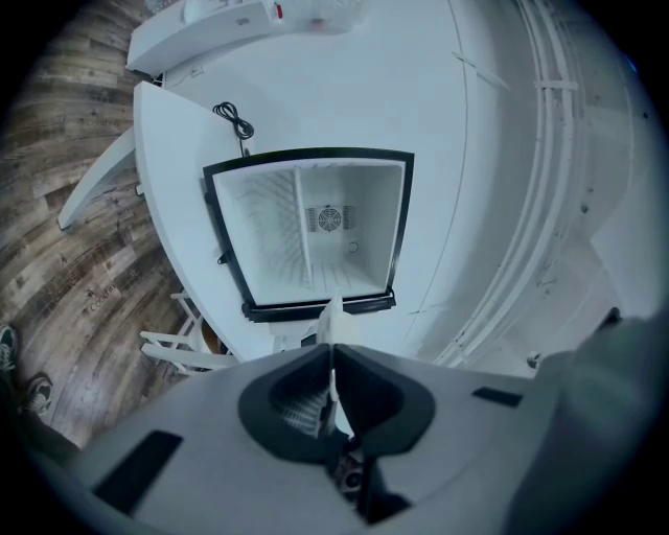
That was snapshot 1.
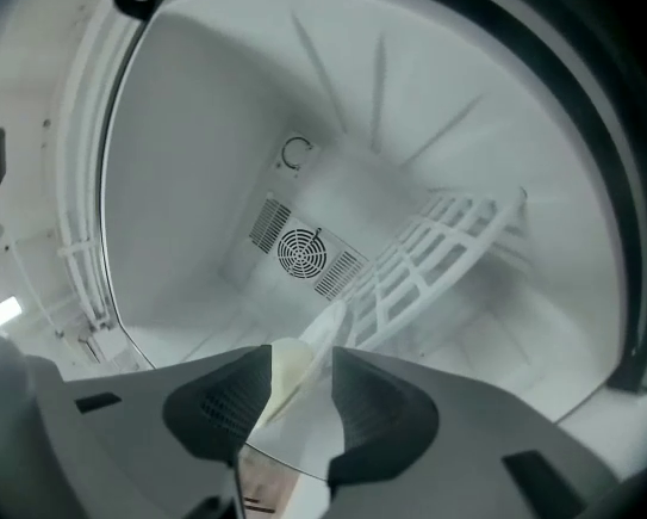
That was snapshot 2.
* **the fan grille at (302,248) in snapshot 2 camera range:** 0.27 meters
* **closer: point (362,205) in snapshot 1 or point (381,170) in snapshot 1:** point (381,170) in snapshot 1
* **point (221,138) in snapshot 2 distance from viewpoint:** 0.15 meters
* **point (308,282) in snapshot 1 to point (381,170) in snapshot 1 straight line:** 0.41 meters
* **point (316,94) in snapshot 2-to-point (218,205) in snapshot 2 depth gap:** 0.10 meters
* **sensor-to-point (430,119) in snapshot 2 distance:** 0.07 meters
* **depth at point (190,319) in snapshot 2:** 0.25 meters
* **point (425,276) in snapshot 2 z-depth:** 0.10 meters
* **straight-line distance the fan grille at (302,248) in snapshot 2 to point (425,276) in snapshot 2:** 0.19 meters
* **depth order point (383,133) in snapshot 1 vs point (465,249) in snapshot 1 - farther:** point (465,249) in snapshot 1
